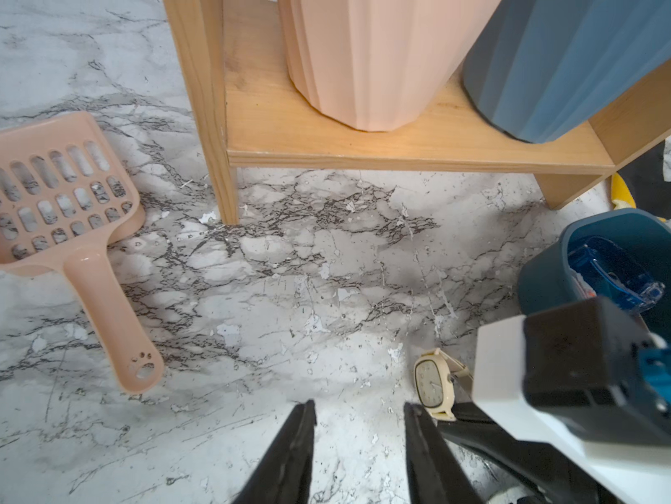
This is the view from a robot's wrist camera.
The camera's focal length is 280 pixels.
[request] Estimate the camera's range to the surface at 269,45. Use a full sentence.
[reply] Measured from the camera, the surface at 269,45 is 20.6 centimeters away.
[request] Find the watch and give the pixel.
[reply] 434,384
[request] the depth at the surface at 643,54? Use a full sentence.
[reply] Looking through the camera, the surface at 643,54 is about 14.8 centimeters away.
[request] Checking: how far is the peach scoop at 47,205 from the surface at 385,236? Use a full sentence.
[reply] The distance separating the peach scoop at 47,205 and the surface at 385,236 is roughly 24.9 centimeters.
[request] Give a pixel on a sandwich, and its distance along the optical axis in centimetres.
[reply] I can't answer that: there isn't a sandwich in the photo.
